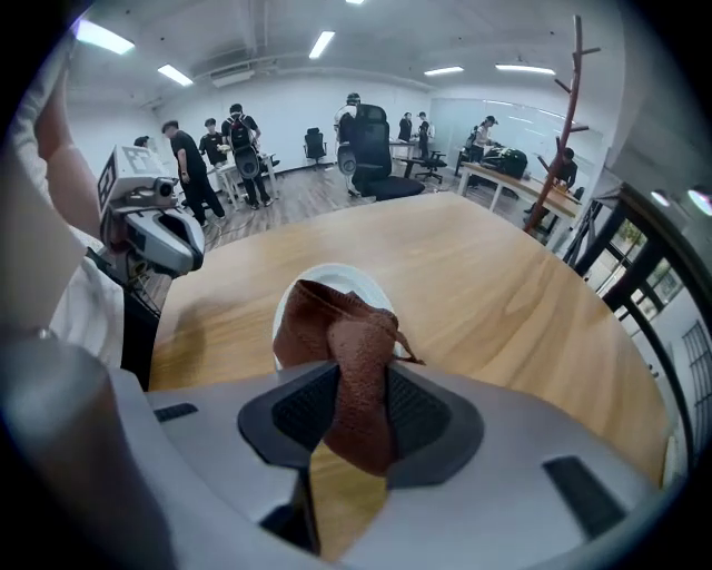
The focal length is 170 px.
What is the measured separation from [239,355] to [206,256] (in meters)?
0.263

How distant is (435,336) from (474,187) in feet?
15.115

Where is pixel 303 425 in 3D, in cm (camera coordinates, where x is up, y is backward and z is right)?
(-7.5, -6.8, -2.9)

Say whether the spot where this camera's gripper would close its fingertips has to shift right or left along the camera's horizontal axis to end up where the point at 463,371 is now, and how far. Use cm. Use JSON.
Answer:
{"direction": "right", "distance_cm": 11.2}

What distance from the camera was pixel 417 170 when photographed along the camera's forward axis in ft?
11.835

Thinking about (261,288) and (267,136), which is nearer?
(261,288)

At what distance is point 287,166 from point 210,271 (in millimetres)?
5269

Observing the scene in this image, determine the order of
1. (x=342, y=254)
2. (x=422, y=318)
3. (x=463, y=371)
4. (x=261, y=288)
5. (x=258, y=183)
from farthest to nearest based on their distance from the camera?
(x=258, y=183) > (x=342, y=254) > (x=261, y=288) > (x=422, y=318) > (x=463, y=371)

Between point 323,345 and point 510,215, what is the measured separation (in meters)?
3.695

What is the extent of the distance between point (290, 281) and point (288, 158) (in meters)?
5.354

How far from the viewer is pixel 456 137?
10.825 feet

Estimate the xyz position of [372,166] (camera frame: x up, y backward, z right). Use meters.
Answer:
(0.922, -1.203, 0.103)

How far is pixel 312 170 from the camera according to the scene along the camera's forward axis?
4.055m

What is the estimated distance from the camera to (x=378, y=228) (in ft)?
1.040

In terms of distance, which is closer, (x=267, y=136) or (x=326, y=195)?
(x=326, y=195)

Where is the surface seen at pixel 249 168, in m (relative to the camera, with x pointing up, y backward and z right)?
(1.507, -1.773, -1.481)

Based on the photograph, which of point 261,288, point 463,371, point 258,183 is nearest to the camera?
point 463,371

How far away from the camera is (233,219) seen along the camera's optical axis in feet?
7.449

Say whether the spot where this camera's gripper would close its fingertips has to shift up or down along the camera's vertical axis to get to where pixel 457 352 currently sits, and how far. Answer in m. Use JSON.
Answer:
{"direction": "down", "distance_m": 0.024}

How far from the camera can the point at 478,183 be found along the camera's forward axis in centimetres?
328.8

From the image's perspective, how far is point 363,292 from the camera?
20.2cm

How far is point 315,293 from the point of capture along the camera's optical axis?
12.3 centimetres

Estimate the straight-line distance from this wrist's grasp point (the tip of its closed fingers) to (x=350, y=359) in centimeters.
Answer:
1.1

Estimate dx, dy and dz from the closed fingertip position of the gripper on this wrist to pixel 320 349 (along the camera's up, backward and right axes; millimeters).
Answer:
(3, -8, -21)

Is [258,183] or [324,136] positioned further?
[324,136]

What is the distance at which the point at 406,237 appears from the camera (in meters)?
0.294

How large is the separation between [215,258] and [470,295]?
44.7cm
